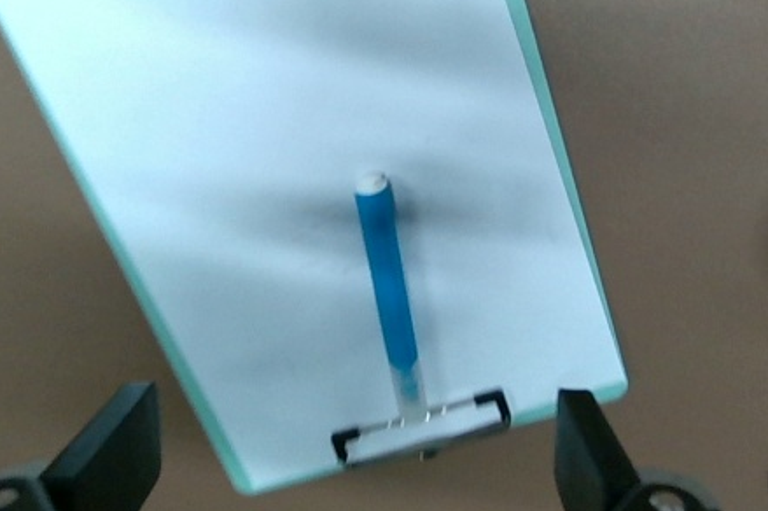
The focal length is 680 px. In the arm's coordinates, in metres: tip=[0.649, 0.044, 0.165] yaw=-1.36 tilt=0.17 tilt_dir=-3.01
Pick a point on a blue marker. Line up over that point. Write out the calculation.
Blue marker: at (375, 191)
Spot straight below the gripper: (385, 195)
Error right in the image ~ -0.005 m
Error up in the image ~ 0.002 m
Image right, in the arm's axes = (cos(yaw), sin(yaw)) = (cos(-1.36), sin(-1.36)) = (0.209, -0.978)
Image up, in the arm's axes = (-sin(yaw), cos(yaw)) = (0.978, 0.209)
Move = error right * image right + error up * image up = -0.005 * (0.209, -0.978) + 0.002 * (0.978, 0.209) = (0.001, 0.005) m
New position = tip + move = (0.649, 0.044) + (0.001, 0.005) = (0.650, 0.049) m
Length of the move = sqrt(0.001**2 + 0.005**2) = 0.005 m
Lined up already (within 0.02 m)? 0.005 < 0.02, so yes
